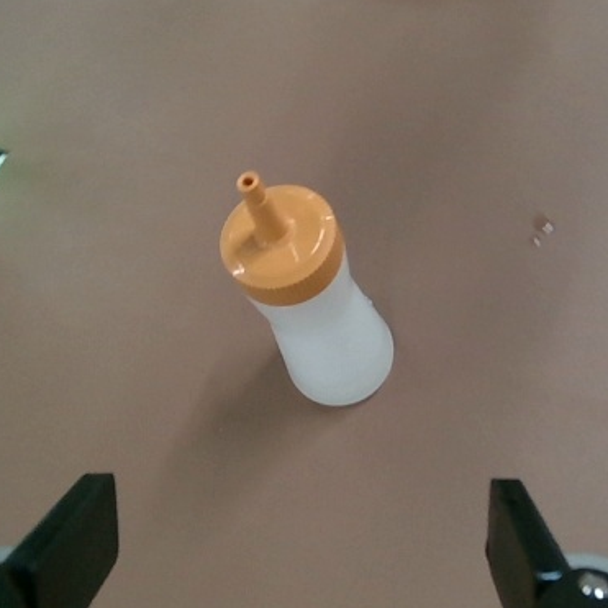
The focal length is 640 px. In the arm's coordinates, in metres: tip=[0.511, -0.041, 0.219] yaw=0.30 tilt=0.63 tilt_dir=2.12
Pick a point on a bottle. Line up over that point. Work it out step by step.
Bottle: pixel (307, 299)
Where the gripper would land: (397, 546)
Gap right in the image ≈ -0.023 m
Gap up in the image ≈ 0.097 m
Image right, in the arm's axes = (cos(yaw), sin(yaw)) = (cos(0.30), sin(0.30)) = (0.955, 0.296)
Image up, in the arm's axes = (-sin(yaw), cos(yaw)) = (-0.296, 0.955)
Move = gap right × image right + gap up × image up = -0.023 × (0.955, 0.296) + 0.097 × (-0.296, 0.955) = (-0.051, 0.086) m
Goal = tip + move = (0.511, -0.041) + (-0.051, 0.086) = (0.460, 0.045) m
Distance to move = √((-0.051)² + 0.086²) = 0.100 m
Lined up to begin with (within 0.02 m)? 0.100 ≥ 0.02, so no
